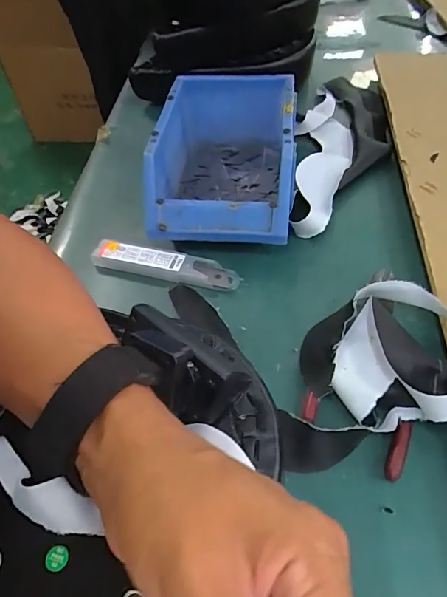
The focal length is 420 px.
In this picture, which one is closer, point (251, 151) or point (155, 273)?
point (155, 273)

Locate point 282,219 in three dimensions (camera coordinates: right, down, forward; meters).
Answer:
(0.047, -0.062, 0.332)

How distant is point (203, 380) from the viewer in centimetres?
20.6

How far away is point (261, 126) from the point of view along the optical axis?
444 millimetres

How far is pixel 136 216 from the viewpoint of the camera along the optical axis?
1.363ft

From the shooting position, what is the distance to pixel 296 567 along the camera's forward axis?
122 mm

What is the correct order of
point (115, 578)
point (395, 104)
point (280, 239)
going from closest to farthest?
1. point (115, 578)
2. point (280, 239)
3. point (395, 104)

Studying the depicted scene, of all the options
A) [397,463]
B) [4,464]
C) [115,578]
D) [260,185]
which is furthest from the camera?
[260,185]

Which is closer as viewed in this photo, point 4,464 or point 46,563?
point 46,563

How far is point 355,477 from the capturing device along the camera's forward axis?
0.249m

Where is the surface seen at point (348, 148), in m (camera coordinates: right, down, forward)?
(0.134, -0.161, 0.452)

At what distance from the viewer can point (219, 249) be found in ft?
1.214

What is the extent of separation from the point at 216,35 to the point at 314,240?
27.5 cm

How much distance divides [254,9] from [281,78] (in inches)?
7.47

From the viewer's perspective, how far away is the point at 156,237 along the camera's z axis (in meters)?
0.359

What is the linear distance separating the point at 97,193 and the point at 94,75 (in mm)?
550

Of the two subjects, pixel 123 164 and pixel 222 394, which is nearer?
pixel 222 394

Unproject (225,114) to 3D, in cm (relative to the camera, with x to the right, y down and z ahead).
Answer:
(0.2, -19.3, 44.6)

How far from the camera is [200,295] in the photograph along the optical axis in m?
0.342

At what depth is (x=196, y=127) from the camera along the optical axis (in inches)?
17.43

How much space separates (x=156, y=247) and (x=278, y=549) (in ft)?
0.910

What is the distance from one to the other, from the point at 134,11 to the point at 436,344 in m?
0.600
